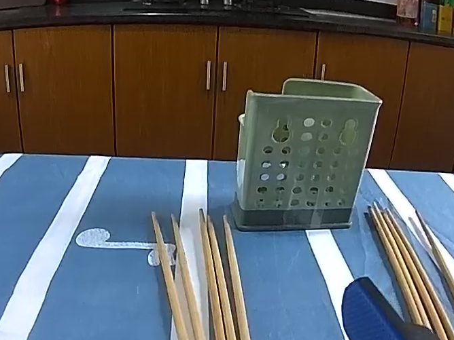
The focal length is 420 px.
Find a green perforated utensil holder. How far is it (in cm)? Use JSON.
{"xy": [304, 161], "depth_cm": 38.9}
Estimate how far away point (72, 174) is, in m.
0.53
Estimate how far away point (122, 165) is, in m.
0.55
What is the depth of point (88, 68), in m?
1.49
